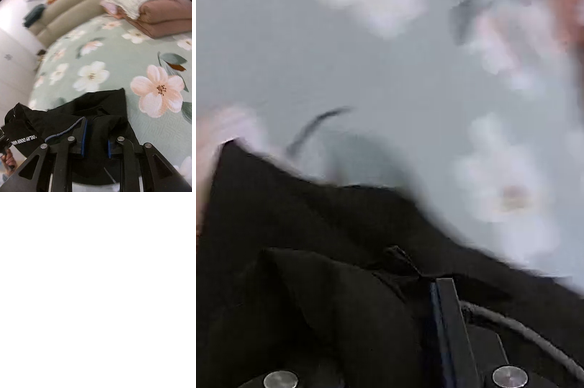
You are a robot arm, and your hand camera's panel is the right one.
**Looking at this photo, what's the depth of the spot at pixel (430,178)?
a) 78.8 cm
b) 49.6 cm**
b

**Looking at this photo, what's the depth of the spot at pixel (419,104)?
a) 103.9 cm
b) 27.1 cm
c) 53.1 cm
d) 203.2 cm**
c

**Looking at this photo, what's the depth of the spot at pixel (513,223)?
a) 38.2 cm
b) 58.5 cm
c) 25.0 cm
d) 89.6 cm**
b

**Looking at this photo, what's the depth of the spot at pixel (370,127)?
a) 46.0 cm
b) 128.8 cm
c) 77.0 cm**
a

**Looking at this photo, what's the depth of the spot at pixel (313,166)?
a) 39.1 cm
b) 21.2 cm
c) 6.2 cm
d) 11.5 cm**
a

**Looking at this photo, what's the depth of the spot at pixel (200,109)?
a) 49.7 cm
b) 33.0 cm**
b

